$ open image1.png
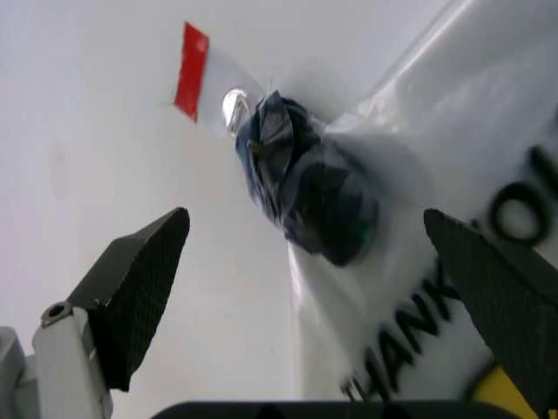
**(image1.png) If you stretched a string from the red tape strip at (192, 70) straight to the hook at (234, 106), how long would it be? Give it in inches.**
1.7 in.

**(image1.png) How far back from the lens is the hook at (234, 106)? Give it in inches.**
8.0 in.

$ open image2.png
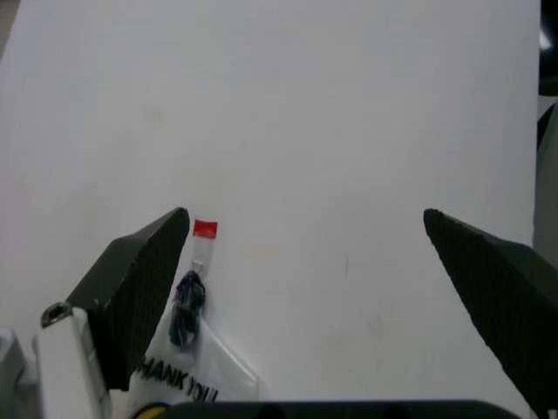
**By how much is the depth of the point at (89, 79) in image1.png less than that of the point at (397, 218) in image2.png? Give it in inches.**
6.6 in.

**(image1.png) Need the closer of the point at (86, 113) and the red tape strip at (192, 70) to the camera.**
The red tape strip at (192, 70).

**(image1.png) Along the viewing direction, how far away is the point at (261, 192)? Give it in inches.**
7.2 in.

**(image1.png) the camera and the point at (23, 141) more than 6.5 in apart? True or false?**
True.

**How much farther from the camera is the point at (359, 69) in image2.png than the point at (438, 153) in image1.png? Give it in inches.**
15.0 in.

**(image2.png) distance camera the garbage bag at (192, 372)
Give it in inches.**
18.6 in.

